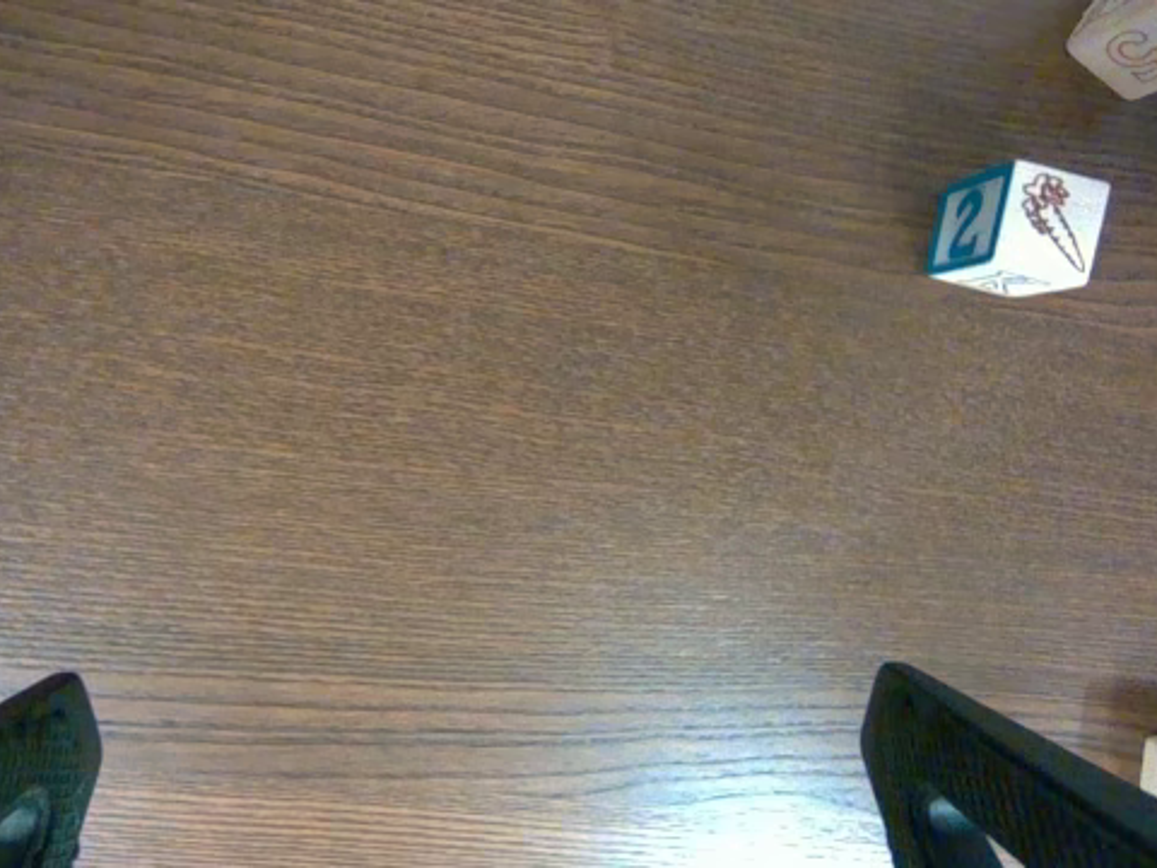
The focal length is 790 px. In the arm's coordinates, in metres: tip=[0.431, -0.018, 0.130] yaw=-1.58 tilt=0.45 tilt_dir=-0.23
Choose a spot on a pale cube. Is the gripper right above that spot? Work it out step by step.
Pale cube: pixel (1146, 44)
Where the gripper would land: (433, 540)
Offset right in the picture: about 0.210 m
Offset up in the picture: about 0.152 m
Picture right, in the arm's axes = (cos(yaw), sin(yaw)) = (cos(-1.58), sin(-1.58)) = (-0.009, -1.000)
Picture up, in the arm's axes = (-sin(yaw), cos(yaw)) = (1.000, -0.009)
Move = offset right * picture right + offset up * picture up = 0.210 * (-0.009, -1.000) + 0.152 * (1.000, -0.009) = (0.150, -0.211) m
Target = tip + move = (0.431, -0.018) + (0.150, -0.211) = (0.581, -0.229) m
Distance to move = sqrt(0.150^2 + (-0.211)^2) = 0.259 m
Lined up (within 0.02 m)? 0.259 >= 0.02, so no
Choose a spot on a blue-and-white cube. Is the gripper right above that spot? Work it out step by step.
Blue-and-white cube: pixel (1023, 213)
Where the gripper would land: (433, 540)
Offset right in the picture: about 0.163 m
Offset up in the picture: about 0.097 m
Picture right, in the arm's axes = (cos(yaw), sin(yaw)) = (cos(-1.58), sin(-1.58)) = (-0.009, -1.000)
Picture up, in the arm's axes = (-sin(yaw), cos(yaw)) = (1.000, -0.009)
Move = offset right * picture right + offset up * picture up = 0.163 * (-0.009, -1.000) + 0.097 * (1.000, -0.009) = (0.096, -0.164) m
Target = tip + move = (0.431, -0.018) + (0.096, -0.164) = (0.527, -0.182) m
Distance to move = sqrt(0.096^2 + (-0.164)^2) = 0.190 m
Lined up (within 0.02 m)? 0.190 >= 0.02, so no
